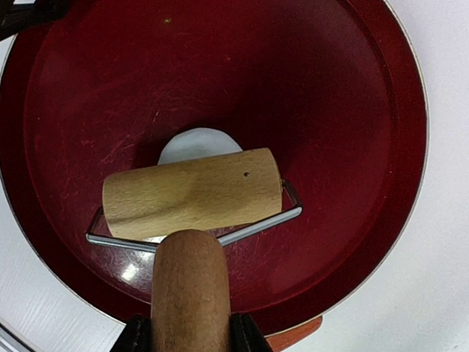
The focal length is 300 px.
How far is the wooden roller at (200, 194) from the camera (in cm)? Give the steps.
True size ≈ 9.4 cm
Opposite edges: (103, 211), (280, 181)
Size in the image = sqrt((280 - 103)^2 + (211 - 181)^2) = 180 px
Depth = focal length * true size / size in the image = 300 * 9.4 / 180 = 15.7 cm
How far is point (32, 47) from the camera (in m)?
0.182
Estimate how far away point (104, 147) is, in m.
0.198
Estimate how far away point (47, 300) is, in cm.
24.5
